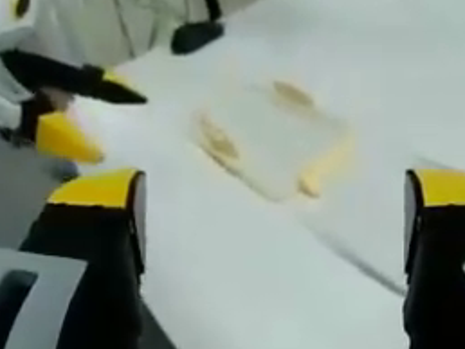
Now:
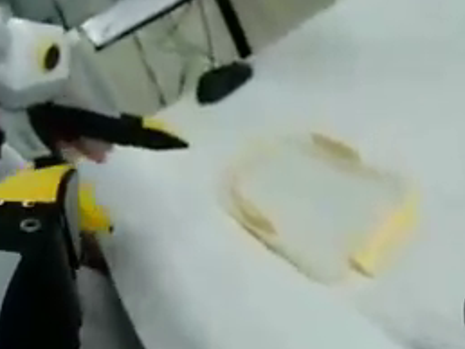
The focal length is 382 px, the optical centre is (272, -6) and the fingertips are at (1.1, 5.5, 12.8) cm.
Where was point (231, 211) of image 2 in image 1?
[197, 140]
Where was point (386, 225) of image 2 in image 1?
[331, 158]
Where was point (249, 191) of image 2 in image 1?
[217, 121]
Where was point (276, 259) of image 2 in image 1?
[234, 181]
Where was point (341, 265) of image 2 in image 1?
[291, 187]
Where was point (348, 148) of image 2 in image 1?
[305, 95]
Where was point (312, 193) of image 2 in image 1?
[270, 130]
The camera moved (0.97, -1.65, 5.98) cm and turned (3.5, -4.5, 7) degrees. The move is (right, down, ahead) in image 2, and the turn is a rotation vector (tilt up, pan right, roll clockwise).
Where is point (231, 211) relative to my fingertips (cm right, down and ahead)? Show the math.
In image 1: (197, 140)
Lens distortion: too large to triangulate
Depth by eye ≈ 30.9 cm
Right of the camera ≈ -3.7 cm
Down from the camera ≈ 20.0 cm
Offset = (right, down, depth) - fingertips = (-3.7, 20.0, 30.9) - (1.1, 5.5, 12.8) = (-4.8, 14.5, 18.1) cm
Between the fingers? no
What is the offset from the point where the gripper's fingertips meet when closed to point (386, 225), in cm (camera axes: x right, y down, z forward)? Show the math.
In image 1: (331, 158)
Lens distortion: too large to triangulate
Depth by eye ≈ 23.5 cm
Right of the camera ≈ 8.4 cm
Down from the camera ≈ 17.1 cm
Offset = (right, down, depth) - fingertips = (8.4, 17.1, 23.5) - (1.1, 5.5, 12.8) = (7.3, 11.6, 10.7) cm
Between the fingers? no
